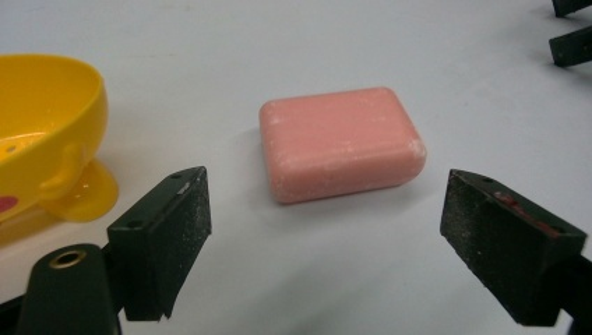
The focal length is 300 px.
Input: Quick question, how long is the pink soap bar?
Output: 7.3 cm
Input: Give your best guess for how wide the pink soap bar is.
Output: 5.2 cm
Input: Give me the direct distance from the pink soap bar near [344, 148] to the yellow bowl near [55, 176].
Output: 11.7 cm
